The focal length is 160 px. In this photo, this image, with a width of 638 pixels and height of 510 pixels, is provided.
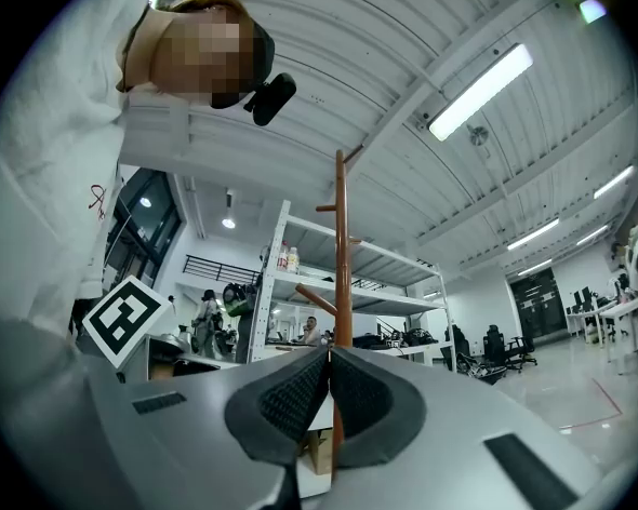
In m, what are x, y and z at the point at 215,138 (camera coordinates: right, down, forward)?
(-1.189, -1.336, 1.497)

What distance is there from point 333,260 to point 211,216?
606.4 centimetres

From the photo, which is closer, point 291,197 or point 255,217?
point 291,197

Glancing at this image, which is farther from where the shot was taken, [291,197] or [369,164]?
[291,197]

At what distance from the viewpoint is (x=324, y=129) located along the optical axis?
4.683 feet

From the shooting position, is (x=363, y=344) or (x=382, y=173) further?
(x=382, y=173)

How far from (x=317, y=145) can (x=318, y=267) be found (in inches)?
52.14

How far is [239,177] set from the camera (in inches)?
71.52

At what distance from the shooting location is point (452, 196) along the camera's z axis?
1.85m

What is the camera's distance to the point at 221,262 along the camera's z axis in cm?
634.4

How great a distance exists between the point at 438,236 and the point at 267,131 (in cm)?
288.8

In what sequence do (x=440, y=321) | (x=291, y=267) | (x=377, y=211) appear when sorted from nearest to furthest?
(x=291, y=267) < (x=377, y=211) < (x=440, y=321)

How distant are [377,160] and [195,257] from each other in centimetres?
741.6

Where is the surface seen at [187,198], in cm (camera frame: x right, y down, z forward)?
(-467.2, -205.5, 483.9)

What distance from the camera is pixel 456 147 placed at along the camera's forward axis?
1.28 m

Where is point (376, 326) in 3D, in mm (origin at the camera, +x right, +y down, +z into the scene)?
(1564, 1954, 4020)

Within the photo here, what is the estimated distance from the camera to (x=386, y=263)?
157.2 cm

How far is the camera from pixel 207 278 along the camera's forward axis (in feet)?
19.50

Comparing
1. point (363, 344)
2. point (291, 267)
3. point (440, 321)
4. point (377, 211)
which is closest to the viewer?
point (291, 267)

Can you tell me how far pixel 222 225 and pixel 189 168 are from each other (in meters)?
4.97

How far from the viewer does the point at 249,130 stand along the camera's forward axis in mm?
1453

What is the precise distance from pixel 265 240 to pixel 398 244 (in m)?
5.44

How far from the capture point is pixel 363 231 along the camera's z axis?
278.4 centimetres
